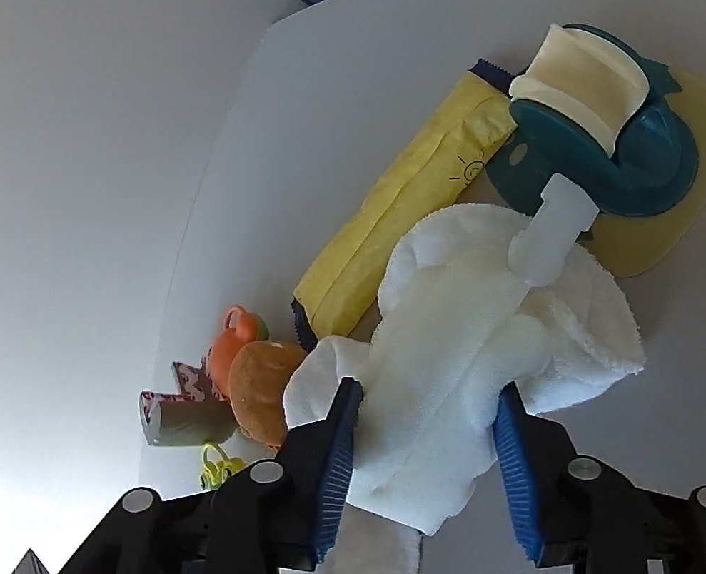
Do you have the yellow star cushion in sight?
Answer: no
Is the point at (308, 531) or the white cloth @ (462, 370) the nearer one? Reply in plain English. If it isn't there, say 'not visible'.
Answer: Of the point at (308, 531) and the white cloth @ (462, 370), the one in front from the camera's view is the point at (308, 531).
